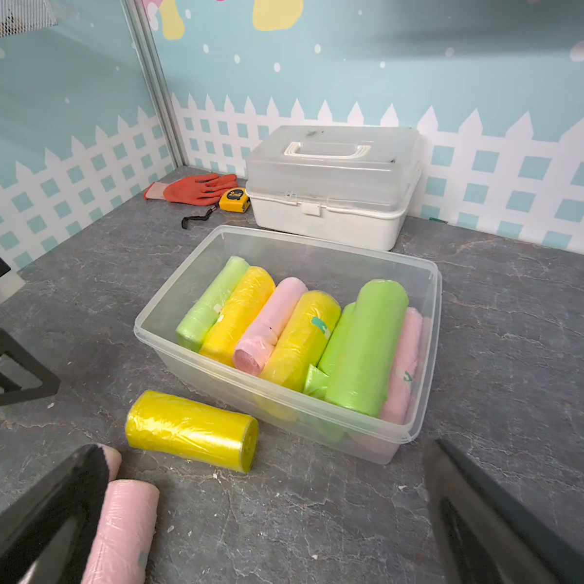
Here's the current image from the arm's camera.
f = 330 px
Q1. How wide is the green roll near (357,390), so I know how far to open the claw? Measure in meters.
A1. approx. 0.046 meters

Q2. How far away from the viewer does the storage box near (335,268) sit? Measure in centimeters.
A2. approx. 43.1 centimeters

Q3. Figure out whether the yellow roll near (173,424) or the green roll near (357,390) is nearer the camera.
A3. the green roll

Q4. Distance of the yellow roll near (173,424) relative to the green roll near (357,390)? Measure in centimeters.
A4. approx. 18.1 centimeters

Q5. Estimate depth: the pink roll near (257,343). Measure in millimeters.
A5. approx. 361 millimeters

